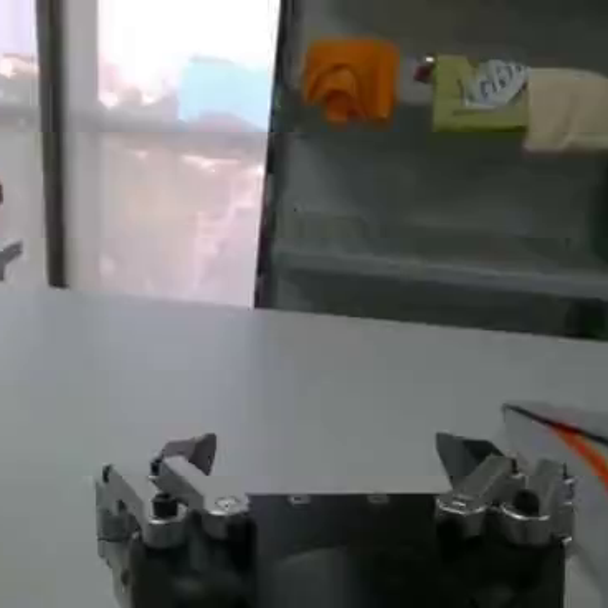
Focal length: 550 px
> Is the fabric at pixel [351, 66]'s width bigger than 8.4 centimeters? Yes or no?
Yes
